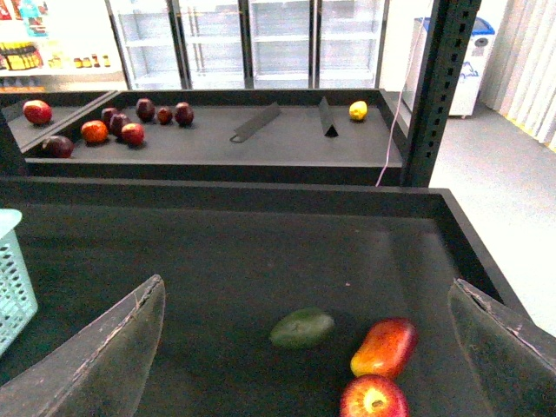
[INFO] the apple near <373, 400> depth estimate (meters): 0.397
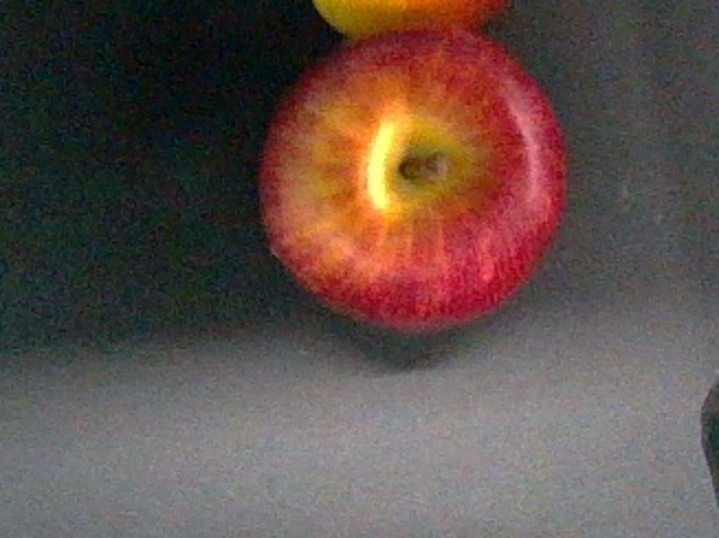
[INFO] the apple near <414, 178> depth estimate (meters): 0.209
